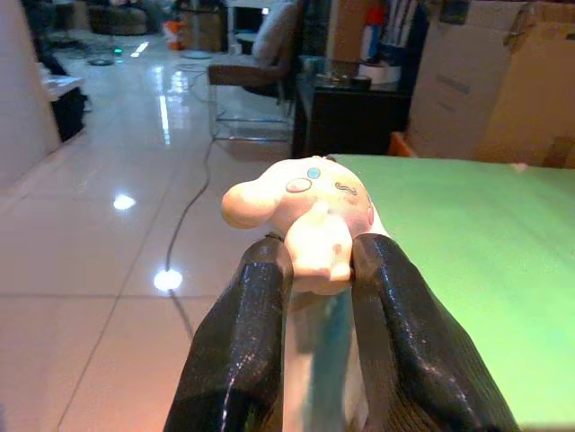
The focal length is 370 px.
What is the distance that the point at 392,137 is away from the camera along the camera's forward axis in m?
1.035

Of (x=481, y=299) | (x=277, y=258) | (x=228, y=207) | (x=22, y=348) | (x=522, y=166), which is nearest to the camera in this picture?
(x=277, y=258)

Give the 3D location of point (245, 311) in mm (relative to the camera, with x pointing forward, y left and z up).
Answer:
(64, 8, -16)

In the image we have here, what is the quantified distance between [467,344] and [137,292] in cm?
107.5

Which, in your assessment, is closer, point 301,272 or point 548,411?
point 301,272

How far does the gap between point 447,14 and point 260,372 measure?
3.092 feet

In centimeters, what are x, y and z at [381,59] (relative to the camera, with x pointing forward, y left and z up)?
(119.3, -29.2, 51.1)

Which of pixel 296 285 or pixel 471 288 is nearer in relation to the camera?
pixel 296 285

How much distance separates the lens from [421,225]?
0.449 metres

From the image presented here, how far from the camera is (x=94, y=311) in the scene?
0.950 meters

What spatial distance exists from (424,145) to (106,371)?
897 millimetres

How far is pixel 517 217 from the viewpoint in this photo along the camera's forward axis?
19.29 inches

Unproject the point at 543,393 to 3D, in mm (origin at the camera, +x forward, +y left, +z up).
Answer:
(258, -176, -123)

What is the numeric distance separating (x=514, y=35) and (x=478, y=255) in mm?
426

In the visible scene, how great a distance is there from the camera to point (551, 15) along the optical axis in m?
0.577

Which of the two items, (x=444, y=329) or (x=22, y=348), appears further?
(x=22, y=348)

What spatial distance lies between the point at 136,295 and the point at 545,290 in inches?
37.31

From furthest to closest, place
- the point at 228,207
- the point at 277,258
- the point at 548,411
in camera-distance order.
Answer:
the point at 548,411 > the point at 228,207 > the point at 277,258

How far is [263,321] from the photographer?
0.207 feet

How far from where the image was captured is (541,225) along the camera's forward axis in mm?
479

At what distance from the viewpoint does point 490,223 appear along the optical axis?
0.468 m

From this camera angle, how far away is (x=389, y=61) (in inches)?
44.48

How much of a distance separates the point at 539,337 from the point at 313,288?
0.300 m
